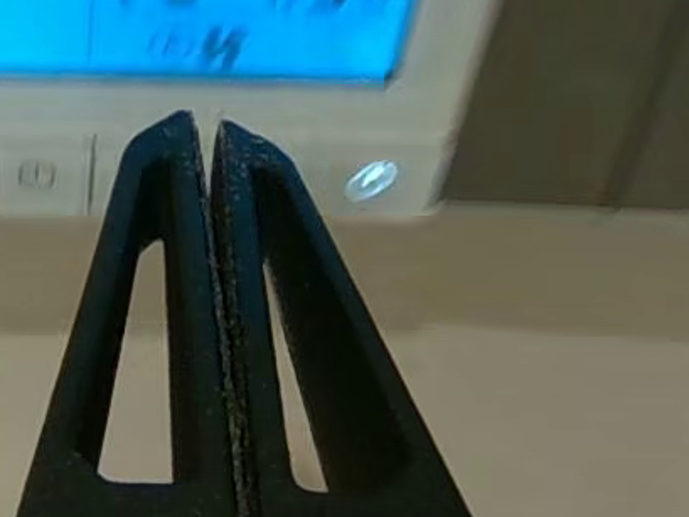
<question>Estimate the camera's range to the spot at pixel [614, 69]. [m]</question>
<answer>About 0.171 metres</answer>
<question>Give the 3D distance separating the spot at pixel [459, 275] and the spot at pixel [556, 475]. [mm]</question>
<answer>About 72 millimetres</answer>
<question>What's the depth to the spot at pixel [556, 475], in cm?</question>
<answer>About 26.3 centimetres</answer>
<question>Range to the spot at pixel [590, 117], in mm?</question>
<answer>About 175 millimetres</answer>
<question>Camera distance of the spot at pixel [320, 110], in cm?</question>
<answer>About 16.2 centimetres</answer>
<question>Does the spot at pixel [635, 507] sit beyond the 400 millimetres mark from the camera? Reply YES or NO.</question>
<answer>NO</answer>
